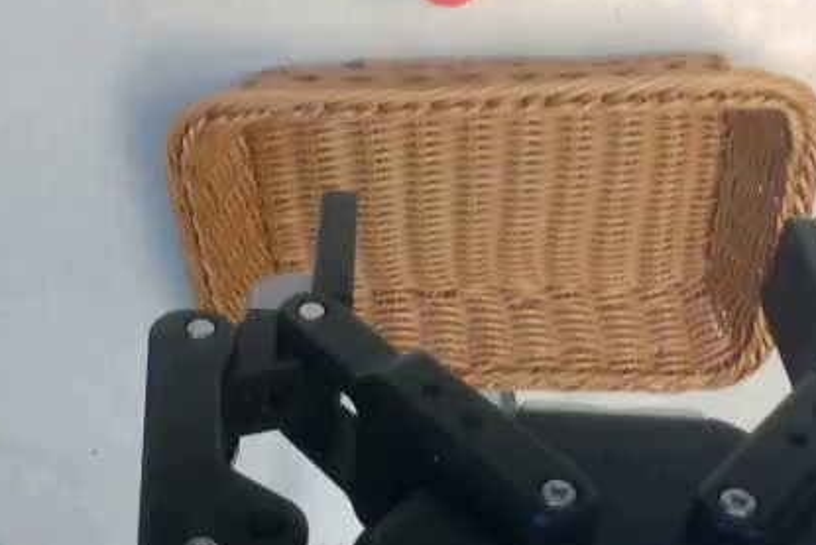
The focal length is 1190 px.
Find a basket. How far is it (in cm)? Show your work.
Location: (569, 227)
Endpoints: (496, 61), (496, 388)
Span in pixels = 388 - 61 = 327 px
Real span: about 17.7 cm
Distance from the camera = focal length * real span / span in pixels = 1190 * 17.7 / 327 = 64.4 cm
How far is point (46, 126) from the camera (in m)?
0.611
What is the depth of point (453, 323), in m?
0.668
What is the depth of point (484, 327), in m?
0.666
